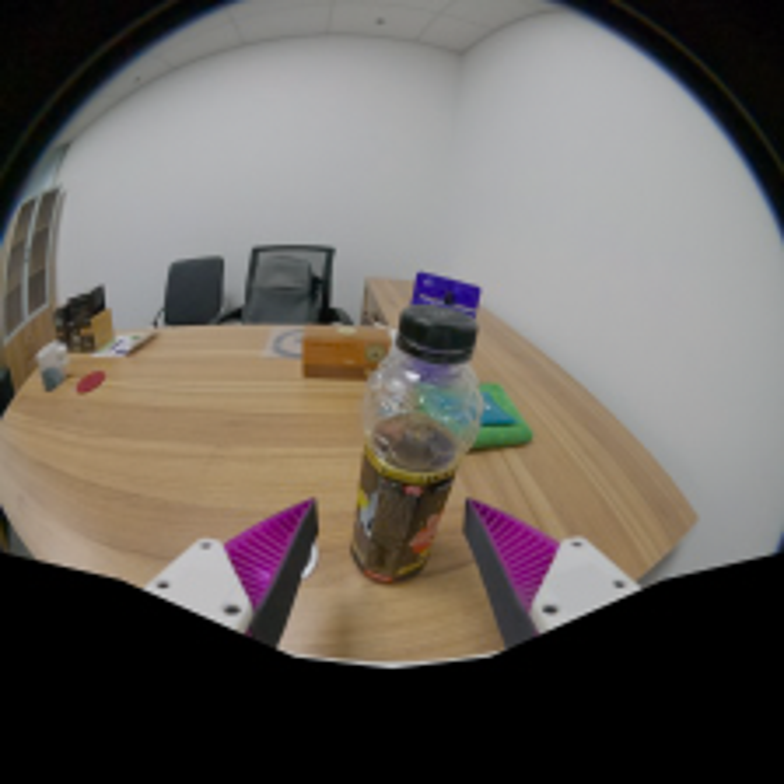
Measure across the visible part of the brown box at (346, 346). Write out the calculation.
Physical size ≈ 8.7 cm
Opposite edges: (346, 327), (346, 376)
Size in pixels = 376 − 327 = 49 px
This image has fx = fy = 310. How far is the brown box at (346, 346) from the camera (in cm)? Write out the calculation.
Depth = focal length × physical size ÷ size in pixels = 310 × 8.7 ÷ 49 = 55.0 cm
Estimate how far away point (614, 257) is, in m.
0.591
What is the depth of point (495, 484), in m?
0.369
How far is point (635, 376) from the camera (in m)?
0.570
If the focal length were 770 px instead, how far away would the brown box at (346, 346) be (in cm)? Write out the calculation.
Depth = focal length × physical size ÷ size in pixels = 770 × 8.7 ÷ 49 = 136.7 cm
